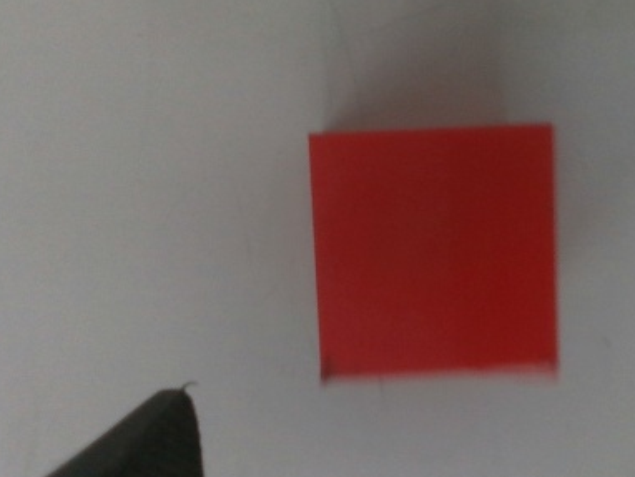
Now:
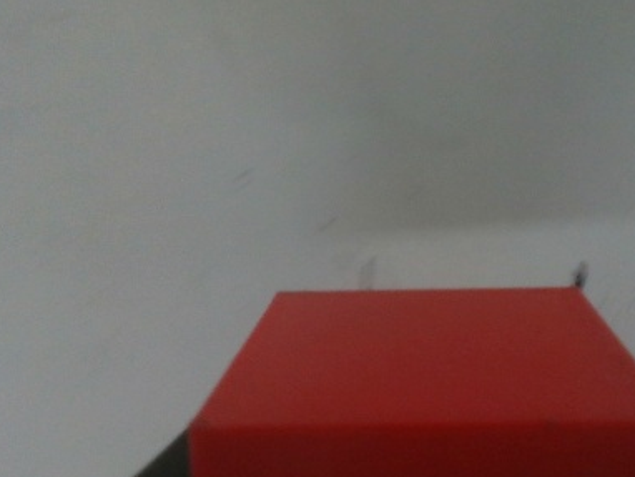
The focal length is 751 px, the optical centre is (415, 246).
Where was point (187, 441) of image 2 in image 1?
on the gripper
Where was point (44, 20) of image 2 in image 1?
out of view
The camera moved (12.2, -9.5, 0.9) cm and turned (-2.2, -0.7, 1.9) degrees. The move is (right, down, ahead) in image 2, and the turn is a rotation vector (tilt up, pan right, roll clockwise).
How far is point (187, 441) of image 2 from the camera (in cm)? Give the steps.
In image 1: it moves with the camera, so can't triangulate
Depth by eye ≈ 9.6 cm
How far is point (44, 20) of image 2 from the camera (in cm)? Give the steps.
In image 1: out of view, so can't triangulate
Depth by eye ≈ 16.4 cm
